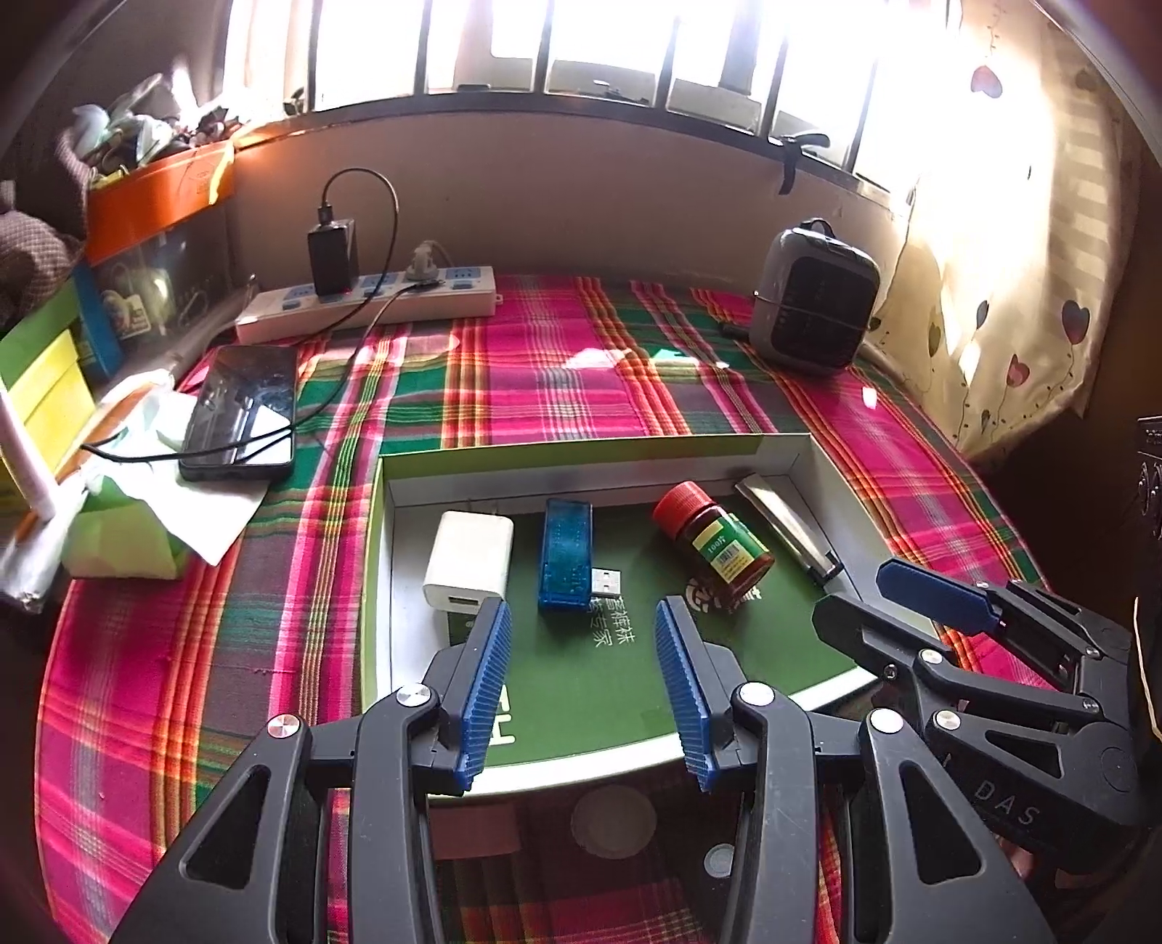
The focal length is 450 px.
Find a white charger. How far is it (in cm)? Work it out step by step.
Position in the image: (465, 563)
Edge pixels: (429, 558), (508, 568)
Apparent span = √((508 − 429)² + (568 − 558)²) = 80 px
Actual span ≈ 3.3 cm
Depth = focal length × actual span / apparent span = 450 × 3.3 / 80 = 18.6 cm
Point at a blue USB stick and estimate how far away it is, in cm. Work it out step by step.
Position in the image: (565, 556)
Edge pixels: (539, 555), (592, 556)
Apparent span = √((592 − 539)² + (556 − 555)²) = 53 px
Actual span ≈ 2.2 cm
Depth = focal length × actual span / apparent span = 450 × 2.2 / 53 = 18.7 cm
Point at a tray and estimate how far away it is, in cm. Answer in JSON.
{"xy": [378, 552], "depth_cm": 16.9}
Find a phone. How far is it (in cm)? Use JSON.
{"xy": [240, 414], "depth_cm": 22.0}
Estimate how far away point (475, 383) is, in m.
0.291
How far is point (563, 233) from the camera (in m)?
0.465
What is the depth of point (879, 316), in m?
0.515
